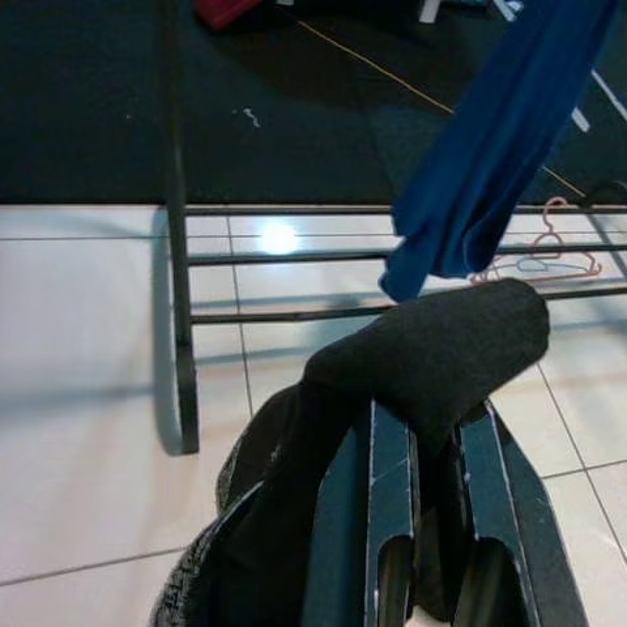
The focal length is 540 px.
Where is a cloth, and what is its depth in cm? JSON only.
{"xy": [451, 214], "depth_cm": 68.8}
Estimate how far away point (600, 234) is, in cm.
129.4
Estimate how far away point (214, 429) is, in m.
0.803
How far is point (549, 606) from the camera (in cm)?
6.2
